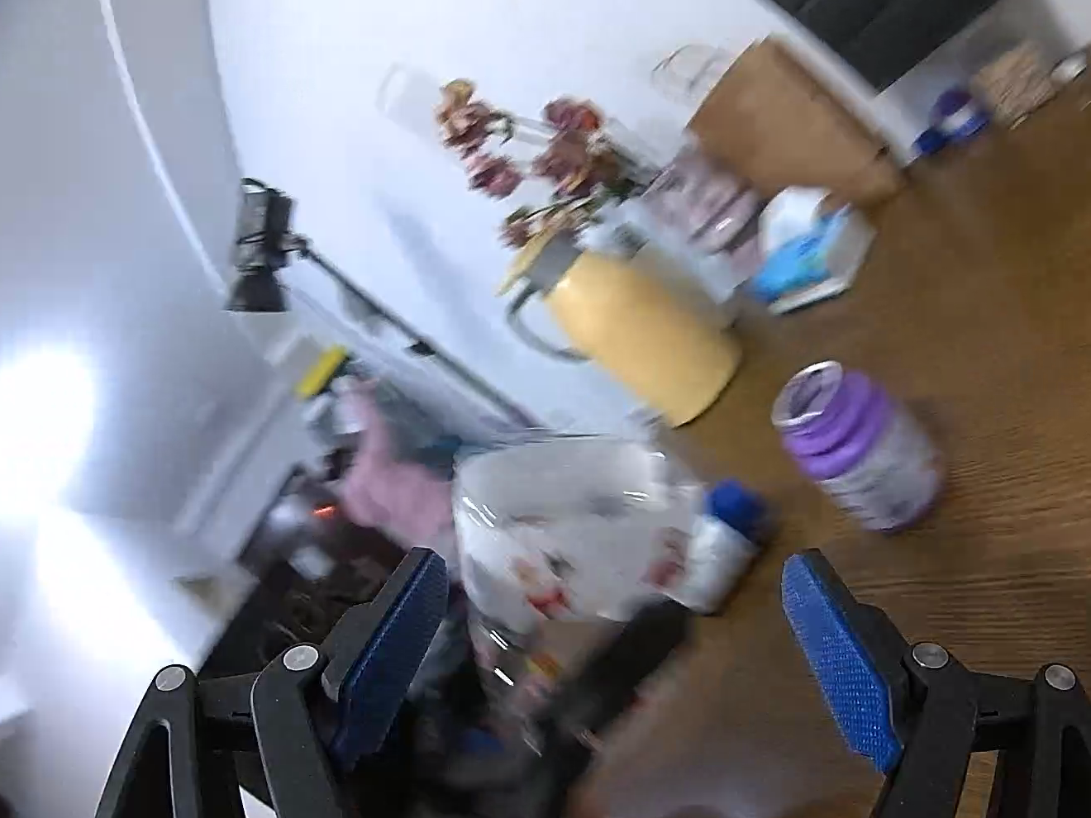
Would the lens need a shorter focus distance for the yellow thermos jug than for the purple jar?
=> no
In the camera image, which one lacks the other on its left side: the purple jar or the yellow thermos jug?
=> the yellow thermos jug
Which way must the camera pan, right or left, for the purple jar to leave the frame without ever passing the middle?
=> left
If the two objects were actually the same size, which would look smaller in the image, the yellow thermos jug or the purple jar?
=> the yellow thermos jug
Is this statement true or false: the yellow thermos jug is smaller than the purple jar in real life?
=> false
